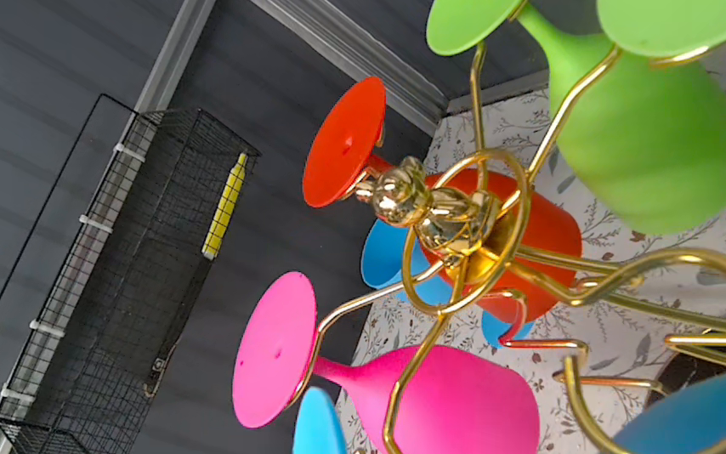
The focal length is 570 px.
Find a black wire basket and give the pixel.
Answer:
[122, 289]

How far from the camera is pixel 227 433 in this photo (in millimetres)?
770

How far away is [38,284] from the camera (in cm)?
65.8

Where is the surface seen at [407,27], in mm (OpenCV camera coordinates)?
(60, -251, 801)

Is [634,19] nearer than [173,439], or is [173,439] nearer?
[634,19]

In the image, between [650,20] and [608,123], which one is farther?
[608,123]

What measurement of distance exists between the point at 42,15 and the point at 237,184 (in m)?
0.294

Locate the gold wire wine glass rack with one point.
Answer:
[458,221]

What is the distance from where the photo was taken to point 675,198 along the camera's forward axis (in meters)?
0.307

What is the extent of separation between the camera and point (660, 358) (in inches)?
17.47

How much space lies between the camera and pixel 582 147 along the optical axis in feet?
1.009

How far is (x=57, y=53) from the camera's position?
2.228ft

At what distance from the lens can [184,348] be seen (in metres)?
0.744

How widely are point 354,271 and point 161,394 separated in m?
0.321

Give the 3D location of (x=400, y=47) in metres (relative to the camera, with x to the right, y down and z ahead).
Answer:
(0.054, -0.241, 0.854)

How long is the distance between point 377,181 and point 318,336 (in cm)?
8.4

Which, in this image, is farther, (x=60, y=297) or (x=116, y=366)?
(x=60, y=297)

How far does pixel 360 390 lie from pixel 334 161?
4.86 inches

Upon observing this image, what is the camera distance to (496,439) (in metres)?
0.318
